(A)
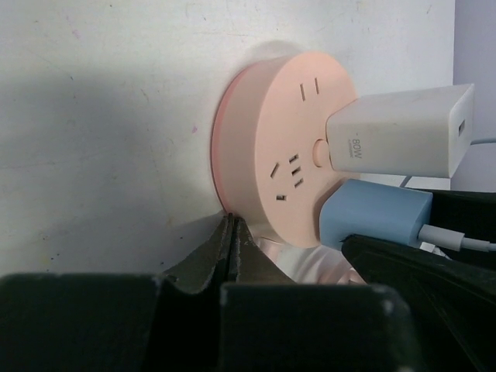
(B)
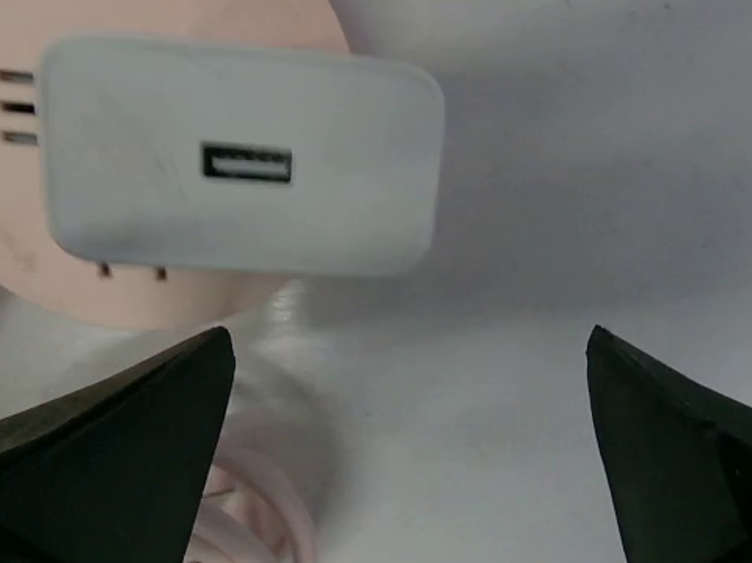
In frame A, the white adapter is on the right.
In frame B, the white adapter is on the left.
